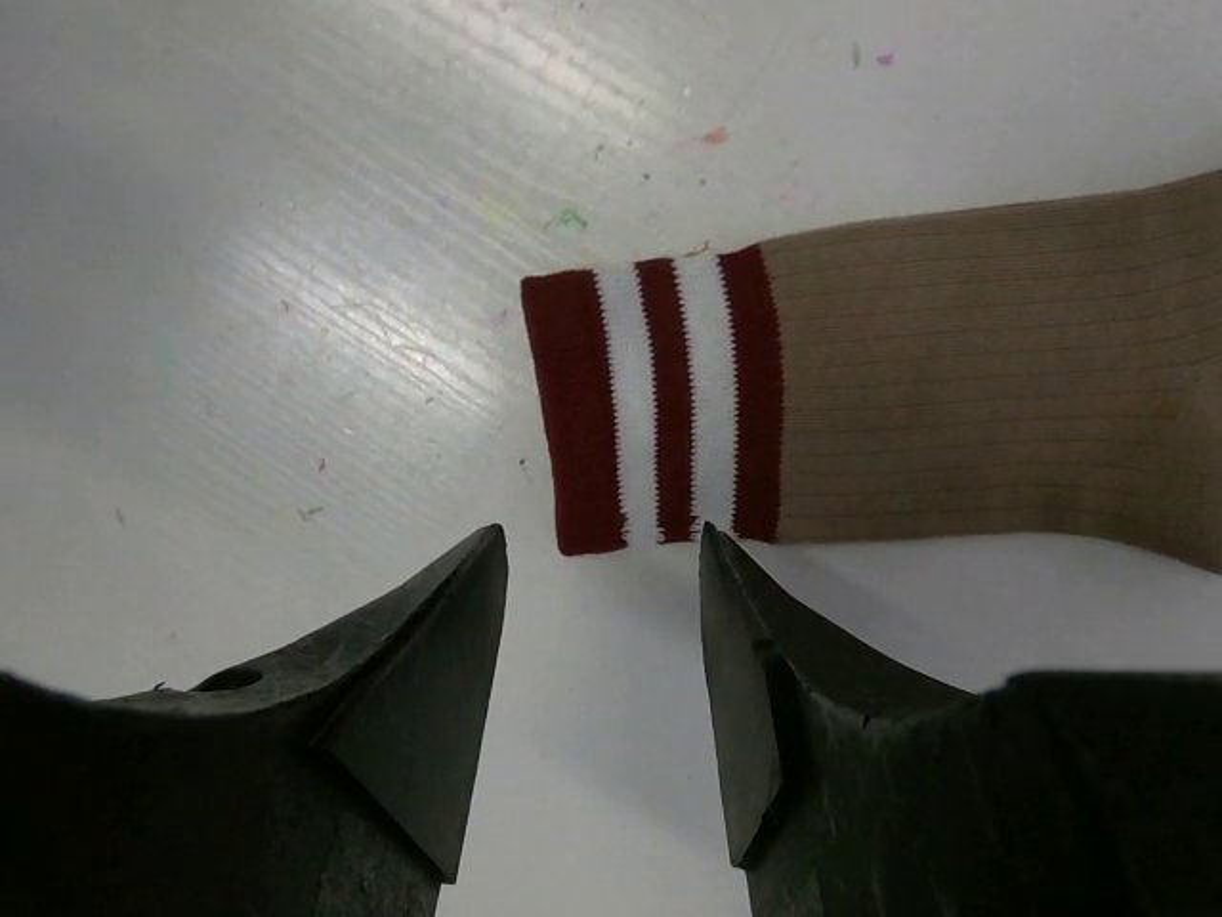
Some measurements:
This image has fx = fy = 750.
Operator: Judging by the photo, is the sock more to the left or more to the right than the striped cuff?
(A) right
(B) left
Robot: A
Operator: I'm curious, is the striped cuff wider than 0.1 m?
(A) No
(B) Yes
Robot: A
